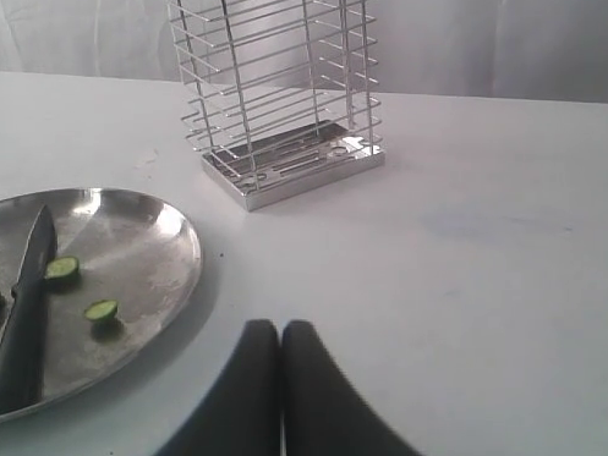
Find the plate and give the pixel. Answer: column 142, row 243
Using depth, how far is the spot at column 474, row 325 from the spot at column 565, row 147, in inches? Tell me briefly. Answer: approx 10.8 inches
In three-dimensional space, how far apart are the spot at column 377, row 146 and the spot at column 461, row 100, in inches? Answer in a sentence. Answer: The distance is about 6.6 inches.
